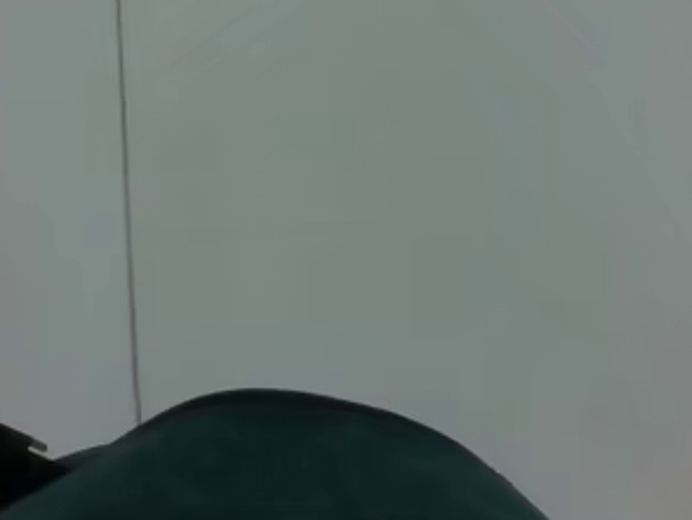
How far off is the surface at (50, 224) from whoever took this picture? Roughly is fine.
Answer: 82 centimetres.
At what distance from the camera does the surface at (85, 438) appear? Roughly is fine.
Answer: 79 centimetres.
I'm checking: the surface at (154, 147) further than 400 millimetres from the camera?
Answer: Yes.
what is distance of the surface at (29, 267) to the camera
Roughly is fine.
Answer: 83 centimetres.
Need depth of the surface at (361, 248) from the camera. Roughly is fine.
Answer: 69 centimetres.
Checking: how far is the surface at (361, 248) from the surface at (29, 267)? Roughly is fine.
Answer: 24 centimetres.
